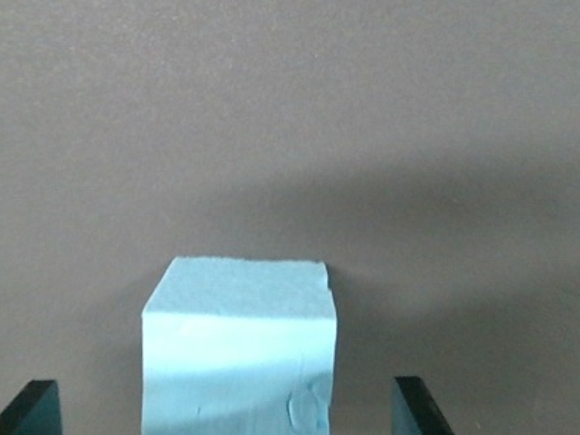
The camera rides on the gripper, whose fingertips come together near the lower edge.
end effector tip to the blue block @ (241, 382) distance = 12 millimeters.
